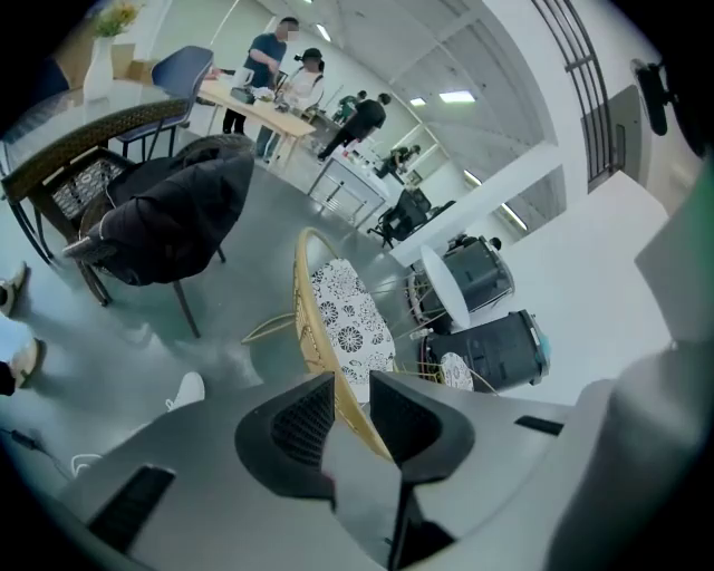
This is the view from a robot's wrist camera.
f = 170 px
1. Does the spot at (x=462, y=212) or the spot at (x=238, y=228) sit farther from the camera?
The spot at (x=462, y=212).
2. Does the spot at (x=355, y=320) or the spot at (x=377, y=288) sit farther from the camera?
The spot at (x=377, y=288).
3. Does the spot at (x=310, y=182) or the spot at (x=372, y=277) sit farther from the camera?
The spot at (x=310, y=182).
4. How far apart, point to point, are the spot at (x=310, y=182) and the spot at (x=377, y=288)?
1.65 meters.
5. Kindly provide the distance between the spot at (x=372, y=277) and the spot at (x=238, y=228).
1.14 meters.
